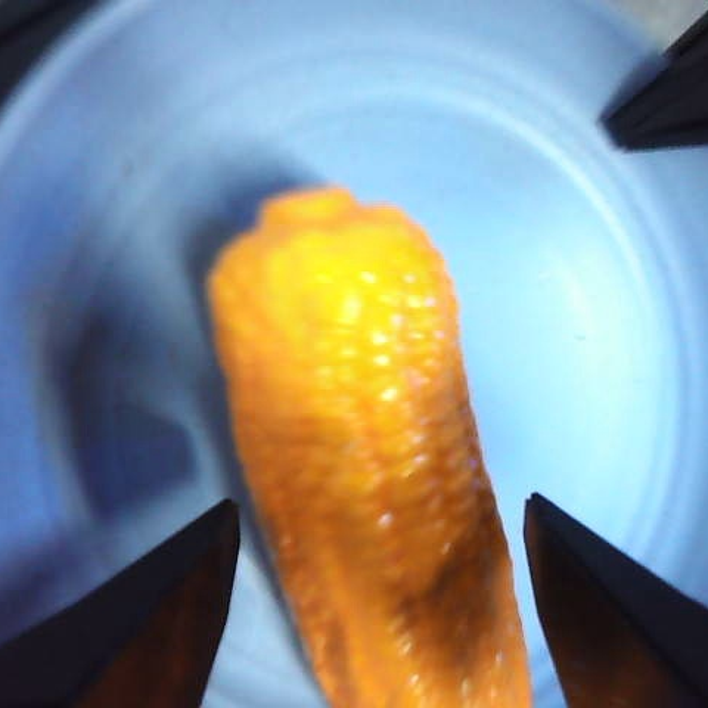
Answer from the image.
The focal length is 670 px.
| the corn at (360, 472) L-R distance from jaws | Left 0.6 cm |
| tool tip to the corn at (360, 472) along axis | 0.7 cm |
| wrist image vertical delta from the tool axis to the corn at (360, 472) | Up 0.5 cm |
